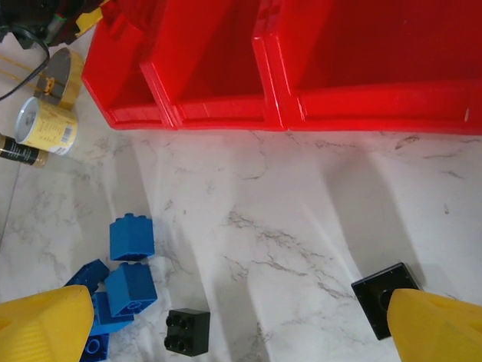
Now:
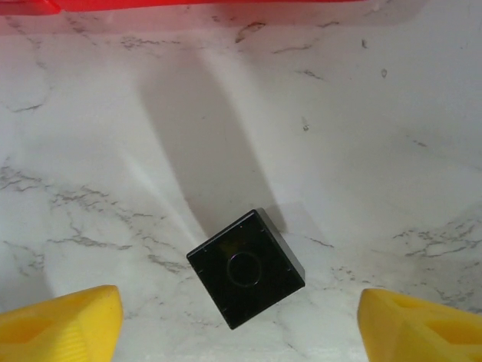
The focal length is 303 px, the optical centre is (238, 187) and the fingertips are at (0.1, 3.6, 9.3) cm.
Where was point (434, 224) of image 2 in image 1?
out of view
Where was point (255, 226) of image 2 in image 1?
[401, 274]
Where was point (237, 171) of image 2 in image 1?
[389, 235]
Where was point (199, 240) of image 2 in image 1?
[356, 277]
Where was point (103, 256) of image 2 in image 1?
[287, 277]
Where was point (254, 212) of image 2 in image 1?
[401, 264]
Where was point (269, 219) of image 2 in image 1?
[412, 272]
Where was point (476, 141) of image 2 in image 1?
out of view
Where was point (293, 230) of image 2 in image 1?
[431, 285]
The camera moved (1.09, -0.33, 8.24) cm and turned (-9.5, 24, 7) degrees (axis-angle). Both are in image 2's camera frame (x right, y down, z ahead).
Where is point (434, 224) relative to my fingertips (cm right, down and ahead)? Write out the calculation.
Match in image 1: out of view, so can't triangulate
Depth by eye ≈ 11.5 cm
Right of the camera = (x - centre x) · depth / focal length = (434 - 238) · 11.5 / 303 = 7.4 cm
Down from the camera = (y - centre y) · depth / focal length = (224 - 187) · 11.5 / 303 = 1.4 cm
Offset = (right, down, depth) - fingertips = (7.4, 1.4, 11.5) - (0.1, 3.6, 9.3) = (7.3, -2.2, 2.2) cm
Is that point where the fingertips would close? no
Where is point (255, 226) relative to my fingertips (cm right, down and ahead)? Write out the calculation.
Match in image 1: (401, 274)
Lens distortion: small
Corrected for the turn = (401, 274) rotated by (9.5, -24, -7) degrees = (263, 204)
Parallax in y = 204 - 226 = -22 px
Pixels from centre = 204 - 187 = 17 px
Depth = (focal length · move down - pixels from centre · move ahead) / parallax = (303 · (-0.33) - 17 · 8.24) / (-22) = (-99.99 - 140.08) / (-22) = -240.07 / (-22) = 10.9 cm
Right of the camera = (x - centre x) · depth / focal length = (255 - 238) · 10.9 / 303 = 0.6 cm
Down from the camera = (y - centre y) · depth / focal length = (226 - 187) · 10.9 / 303 = 1.4 cm
Offset = (right, down, depth) - fingertips = (0.6, 1.4, 10.9) - (0.1, 3.6, 9.3) = (0.5, -2.2, 1.6) cm
Is that point where the fingertips would close? no
